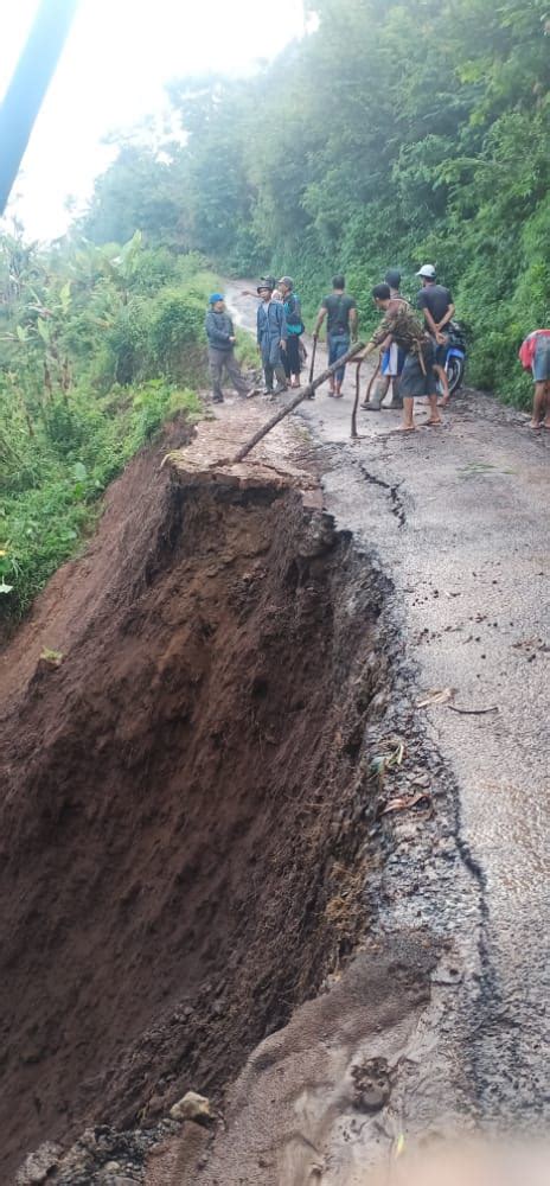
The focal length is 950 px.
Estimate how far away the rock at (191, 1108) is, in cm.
314.1
